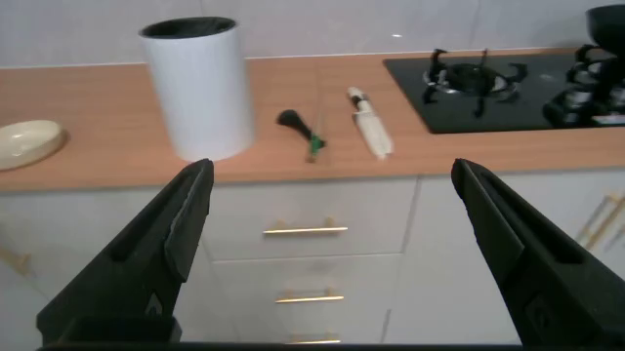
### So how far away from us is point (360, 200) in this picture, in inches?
18.5

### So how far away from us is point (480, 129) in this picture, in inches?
19.3

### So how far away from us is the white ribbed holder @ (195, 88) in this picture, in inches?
14.9

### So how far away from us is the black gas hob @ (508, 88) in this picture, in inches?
23.5

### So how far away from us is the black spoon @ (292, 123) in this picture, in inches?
19.7

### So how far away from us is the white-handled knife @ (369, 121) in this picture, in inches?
19.7

